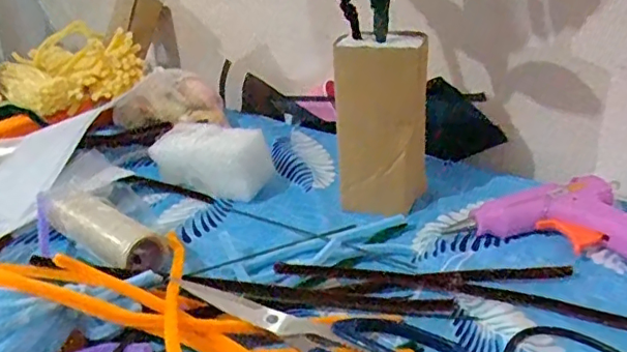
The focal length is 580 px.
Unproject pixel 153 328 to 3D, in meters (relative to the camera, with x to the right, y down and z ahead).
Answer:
(-0.087, 0.083, 0.318)

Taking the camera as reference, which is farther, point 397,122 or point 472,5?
point 472,5

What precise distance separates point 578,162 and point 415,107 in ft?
0.521

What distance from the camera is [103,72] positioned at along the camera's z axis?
67.2 cm

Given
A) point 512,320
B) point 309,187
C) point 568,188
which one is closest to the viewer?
point 512,320

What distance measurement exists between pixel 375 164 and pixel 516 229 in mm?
114

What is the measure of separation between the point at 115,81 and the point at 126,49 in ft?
0.129

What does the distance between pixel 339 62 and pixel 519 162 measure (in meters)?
0.210

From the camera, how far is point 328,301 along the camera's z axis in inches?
14.06

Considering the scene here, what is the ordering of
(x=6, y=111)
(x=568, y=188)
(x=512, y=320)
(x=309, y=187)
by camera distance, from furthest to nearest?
1. (x=6, y=111)
2. (x=309, y=187)
3. (x=568, y=188)
4. (x=512, y=320)

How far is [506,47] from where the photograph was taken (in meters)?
0.493

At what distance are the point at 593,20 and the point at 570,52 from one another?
3.1cm

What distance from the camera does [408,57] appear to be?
0.412 metres

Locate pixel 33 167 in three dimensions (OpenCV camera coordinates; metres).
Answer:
(-0.253, -0.008, 0.525)

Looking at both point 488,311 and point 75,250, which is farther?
point 75,250

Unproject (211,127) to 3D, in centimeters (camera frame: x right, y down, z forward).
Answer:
(-9.2, -4.3, 52.4)

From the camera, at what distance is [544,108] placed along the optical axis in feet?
1.609

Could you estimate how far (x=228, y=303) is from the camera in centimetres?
34.6

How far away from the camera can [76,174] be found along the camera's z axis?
0.537 metres

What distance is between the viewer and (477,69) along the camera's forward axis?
52.1 cm

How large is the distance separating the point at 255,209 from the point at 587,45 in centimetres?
29.2

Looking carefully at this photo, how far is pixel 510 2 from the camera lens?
0.479m

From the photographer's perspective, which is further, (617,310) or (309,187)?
(309,187)
